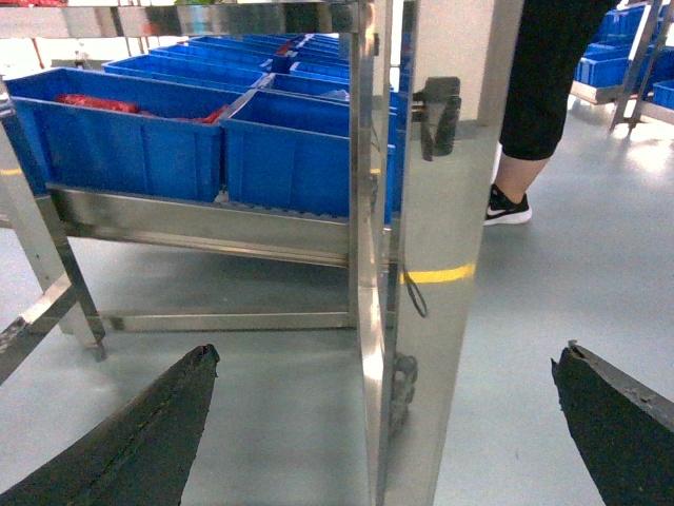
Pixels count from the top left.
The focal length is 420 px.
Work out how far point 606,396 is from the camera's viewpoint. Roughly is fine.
81 mm from the camera.
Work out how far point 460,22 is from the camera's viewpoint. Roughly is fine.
147 mm from the camera.
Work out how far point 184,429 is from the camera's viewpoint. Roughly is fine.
88 mm from the camera.
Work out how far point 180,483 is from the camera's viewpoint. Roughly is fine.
88 mm from the camera.
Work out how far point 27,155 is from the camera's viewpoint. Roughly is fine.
690 mm from the camera.
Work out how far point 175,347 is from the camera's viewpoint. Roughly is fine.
930 mm from the camera.
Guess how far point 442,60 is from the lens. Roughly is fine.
Its depth is about 155 mm.
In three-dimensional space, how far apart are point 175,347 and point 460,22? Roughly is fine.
Estimated: 926 mm.
